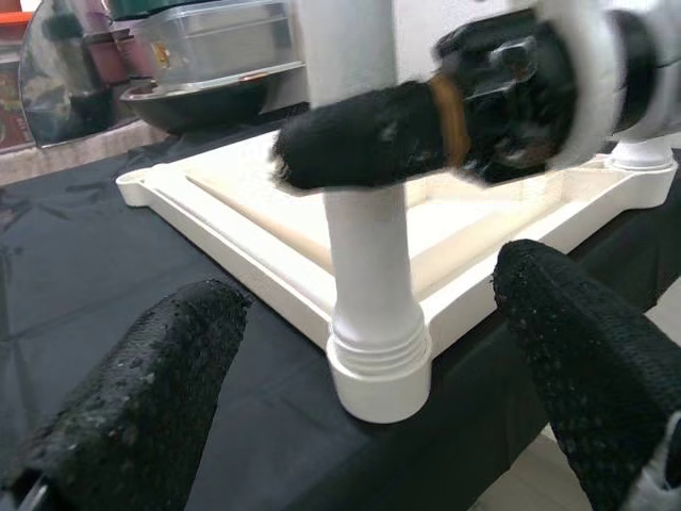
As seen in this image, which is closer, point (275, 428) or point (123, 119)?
point (275, 428)

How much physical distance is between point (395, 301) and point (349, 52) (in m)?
0.102

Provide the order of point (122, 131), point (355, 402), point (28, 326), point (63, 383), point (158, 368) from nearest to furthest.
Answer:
1. point (158, 368)
2. point (355, 402)
3. point (63, 383)
4. point (28, 326)
5. point (122, 131)

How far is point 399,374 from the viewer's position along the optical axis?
20.2 centimetres

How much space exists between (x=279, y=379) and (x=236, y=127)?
66.6 centimetres

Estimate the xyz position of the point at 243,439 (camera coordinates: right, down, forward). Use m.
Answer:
(-0.051, 0.096, 0.221)

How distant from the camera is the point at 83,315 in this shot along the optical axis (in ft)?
1.110

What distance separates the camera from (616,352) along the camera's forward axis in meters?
0.061

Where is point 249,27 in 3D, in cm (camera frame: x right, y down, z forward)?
(-17.8, -42.7, 83.2)

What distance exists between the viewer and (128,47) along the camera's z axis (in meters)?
1.027

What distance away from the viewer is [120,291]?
0.363 meters

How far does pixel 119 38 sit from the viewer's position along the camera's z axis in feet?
3.438

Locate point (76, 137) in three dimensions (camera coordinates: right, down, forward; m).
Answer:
(-0.596, -0.252, 0.974)

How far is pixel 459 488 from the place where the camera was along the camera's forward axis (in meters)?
0.248

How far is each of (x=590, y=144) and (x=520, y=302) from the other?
79 millimetres

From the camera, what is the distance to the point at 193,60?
0.796 metres

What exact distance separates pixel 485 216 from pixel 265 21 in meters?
0.711

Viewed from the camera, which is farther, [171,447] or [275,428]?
[275,428]

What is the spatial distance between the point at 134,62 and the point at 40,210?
24.75 inches

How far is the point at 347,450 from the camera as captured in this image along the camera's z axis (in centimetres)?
20.8

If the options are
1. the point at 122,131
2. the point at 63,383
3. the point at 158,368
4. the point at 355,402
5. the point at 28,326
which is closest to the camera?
the point at 158,368

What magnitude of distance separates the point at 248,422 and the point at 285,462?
3.4cm

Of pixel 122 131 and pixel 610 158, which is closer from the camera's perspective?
pixel 610 158
